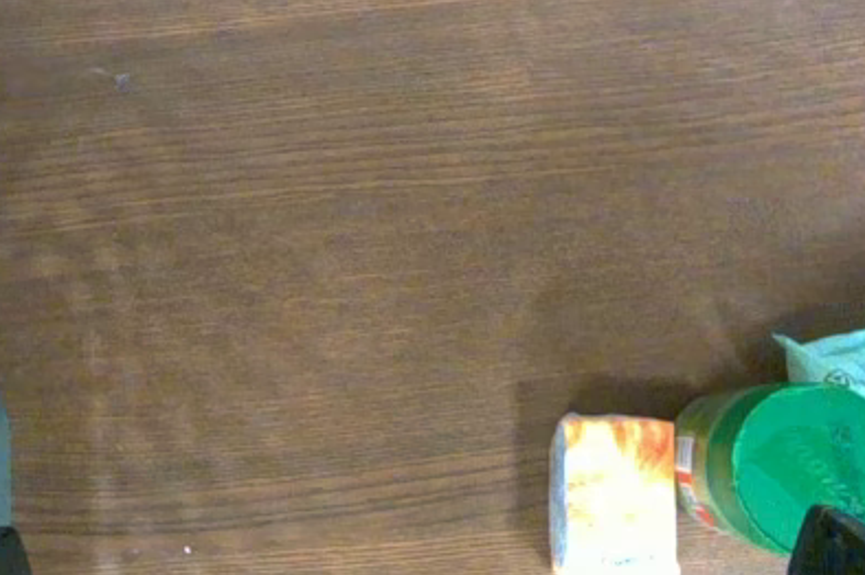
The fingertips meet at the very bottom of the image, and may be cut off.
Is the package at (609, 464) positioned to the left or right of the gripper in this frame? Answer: right
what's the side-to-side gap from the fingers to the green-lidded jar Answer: right 5.8 inches
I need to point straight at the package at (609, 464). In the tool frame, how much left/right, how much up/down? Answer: right 3.8 inches / down 5.1 inches
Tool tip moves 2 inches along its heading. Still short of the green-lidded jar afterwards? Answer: yep
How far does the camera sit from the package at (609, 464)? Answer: 12.7 inches
